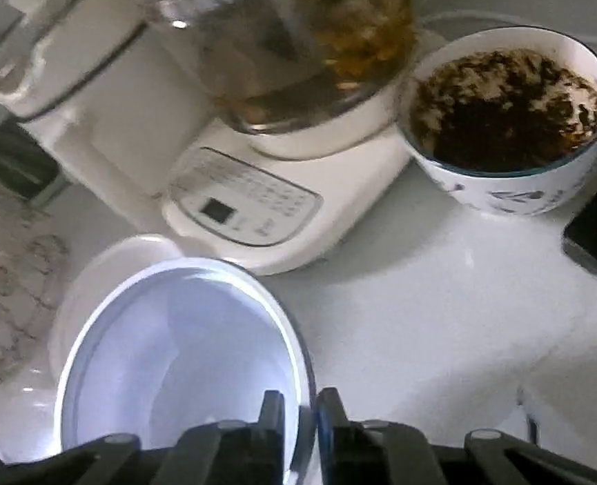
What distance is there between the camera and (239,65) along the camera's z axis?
0.271m

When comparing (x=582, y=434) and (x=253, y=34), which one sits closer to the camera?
(x=582, y=434)

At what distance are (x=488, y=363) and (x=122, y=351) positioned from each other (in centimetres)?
16.9

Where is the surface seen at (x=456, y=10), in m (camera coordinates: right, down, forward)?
(0.138, -0.206, 0.403)

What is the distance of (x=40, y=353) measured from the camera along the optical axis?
394 millimetres

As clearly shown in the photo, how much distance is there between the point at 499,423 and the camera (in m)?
0.214

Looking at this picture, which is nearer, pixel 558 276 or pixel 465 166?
pixel 558 276

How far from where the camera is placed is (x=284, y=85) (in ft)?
0.901

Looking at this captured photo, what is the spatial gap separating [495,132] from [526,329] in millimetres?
124

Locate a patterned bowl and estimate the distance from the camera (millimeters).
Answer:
[509,121], 290 millimeters

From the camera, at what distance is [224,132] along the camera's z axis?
383 mm

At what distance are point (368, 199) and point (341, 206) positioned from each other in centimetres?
1.7

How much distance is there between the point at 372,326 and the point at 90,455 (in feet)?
0.691

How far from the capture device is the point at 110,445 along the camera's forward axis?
8.2 cm

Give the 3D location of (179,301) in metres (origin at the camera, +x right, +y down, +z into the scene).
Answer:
(-0.043, 0.021, 0.180)

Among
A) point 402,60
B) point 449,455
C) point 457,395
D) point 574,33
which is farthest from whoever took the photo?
point 574,33

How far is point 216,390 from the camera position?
0.181m

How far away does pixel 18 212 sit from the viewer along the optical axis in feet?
1.321
